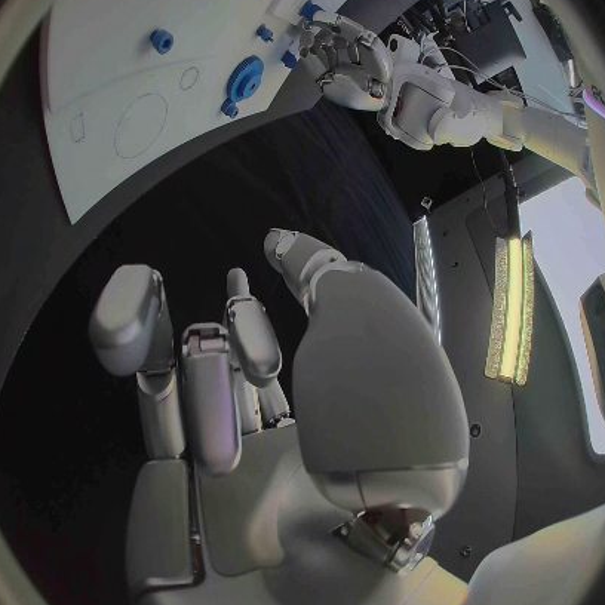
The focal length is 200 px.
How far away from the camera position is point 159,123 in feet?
0.487

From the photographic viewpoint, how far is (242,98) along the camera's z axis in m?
0.224

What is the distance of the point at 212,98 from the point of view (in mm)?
196

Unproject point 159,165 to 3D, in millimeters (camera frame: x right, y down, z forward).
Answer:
(-197, -155, 212)

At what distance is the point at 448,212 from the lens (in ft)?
8.130

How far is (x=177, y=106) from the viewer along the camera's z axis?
0.499 ft

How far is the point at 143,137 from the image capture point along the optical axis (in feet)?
0.460

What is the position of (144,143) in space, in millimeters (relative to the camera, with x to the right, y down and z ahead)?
(-168, -139, 148)

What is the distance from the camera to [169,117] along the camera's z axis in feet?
0.512

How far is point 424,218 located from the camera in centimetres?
283.8

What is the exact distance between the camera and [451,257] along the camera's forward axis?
207.4 centimetres
